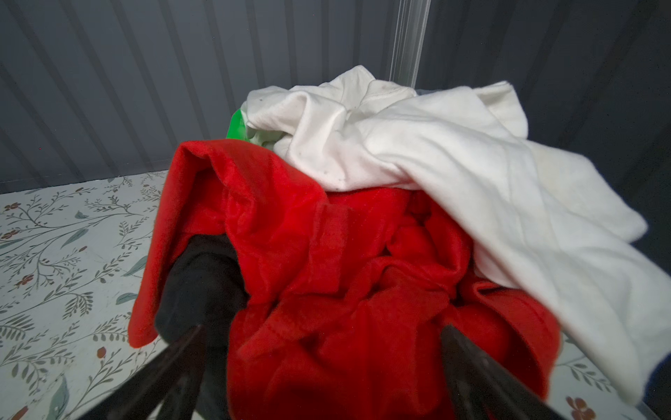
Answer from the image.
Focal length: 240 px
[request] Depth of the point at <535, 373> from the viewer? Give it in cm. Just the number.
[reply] 9.5
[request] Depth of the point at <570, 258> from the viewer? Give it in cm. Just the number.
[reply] 12.2
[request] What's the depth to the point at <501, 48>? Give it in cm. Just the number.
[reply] 26.6
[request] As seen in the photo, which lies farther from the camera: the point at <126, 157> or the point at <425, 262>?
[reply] point at <126, 157>
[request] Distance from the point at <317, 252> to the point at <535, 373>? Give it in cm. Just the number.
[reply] 10.2
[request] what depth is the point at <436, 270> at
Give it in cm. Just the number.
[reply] 12.6
